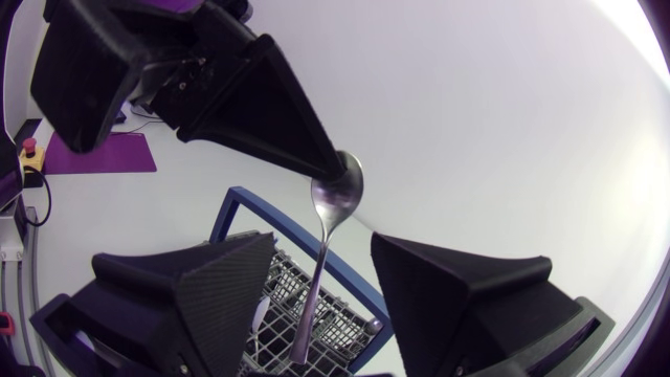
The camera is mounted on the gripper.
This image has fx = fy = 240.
The depth at the spoon near (335,191) is 5.3 inches.
The distance between the lens and the point at (395,125) is 29.2 inches.
The point at (510,270) is at a depth of 1.7 inches.
Looking at the point at (324,157) and the point at (334,318), what sits nearer the lens is the point at (324,157).
From the viewpoint of this photo, the point at (254,280) is 3.7 inches away.
